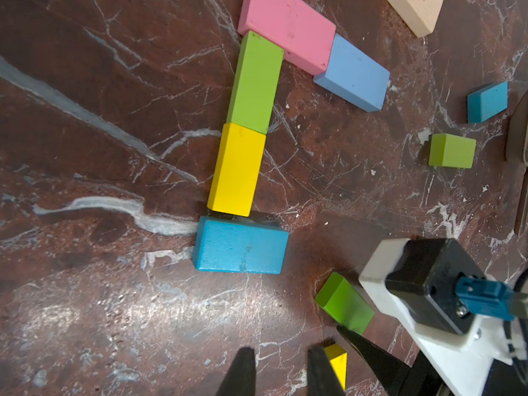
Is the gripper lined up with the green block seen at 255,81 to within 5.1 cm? no
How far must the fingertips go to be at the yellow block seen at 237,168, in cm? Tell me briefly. Approximately 10.3 cm.
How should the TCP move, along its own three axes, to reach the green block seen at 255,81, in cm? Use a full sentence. Go 1.6 cm to the left, 8.3 cm up and 11.0 cm forward.
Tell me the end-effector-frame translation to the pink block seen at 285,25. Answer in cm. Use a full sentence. Move 0.2 cm to the right, 11.1 cm up and 12.6 cm forward.
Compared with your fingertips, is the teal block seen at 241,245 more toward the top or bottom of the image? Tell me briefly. The teal block seen at 241,245 is closer to the top edge than the fingertips.
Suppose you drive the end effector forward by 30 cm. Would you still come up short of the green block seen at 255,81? no
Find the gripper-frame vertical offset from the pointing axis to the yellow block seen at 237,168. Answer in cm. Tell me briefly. Move the gripper 3.9 cm up.
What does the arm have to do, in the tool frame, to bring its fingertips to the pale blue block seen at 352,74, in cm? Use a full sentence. It's 5.1 cm to the right, 8.6 cm up and 14.8 cm forward.
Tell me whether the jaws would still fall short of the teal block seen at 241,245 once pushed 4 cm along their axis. yes
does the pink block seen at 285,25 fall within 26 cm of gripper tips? yes
